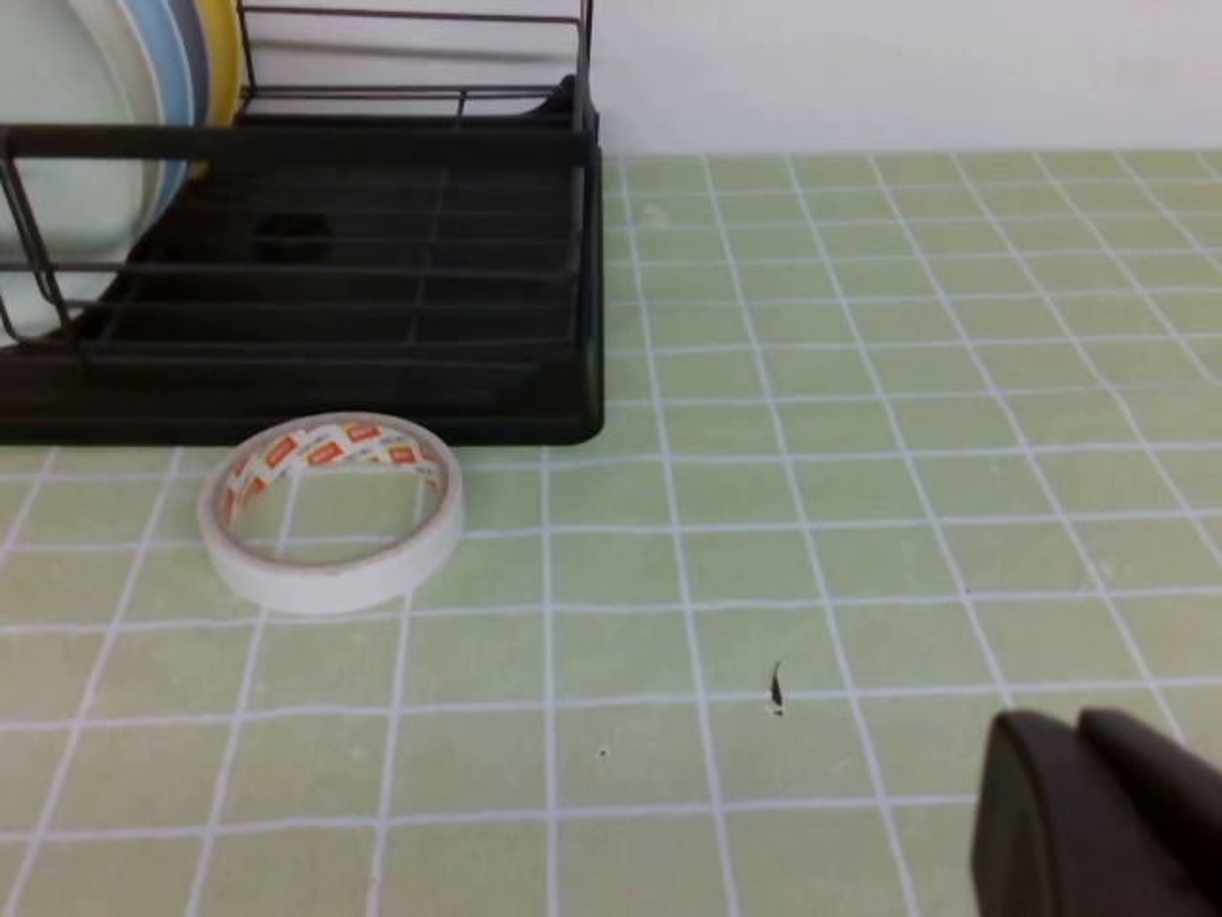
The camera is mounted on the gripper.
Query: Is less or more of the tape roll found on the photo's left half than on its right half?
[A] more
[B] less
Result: [A] more
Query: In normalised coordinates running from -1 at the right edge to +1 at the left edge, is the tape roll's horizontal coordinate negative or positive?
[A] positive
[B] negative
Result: [A] positive
